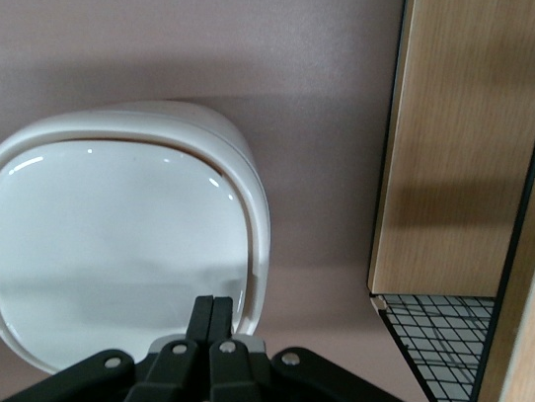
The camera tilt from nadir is 19°.
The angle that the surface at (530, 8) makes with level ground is 1°.
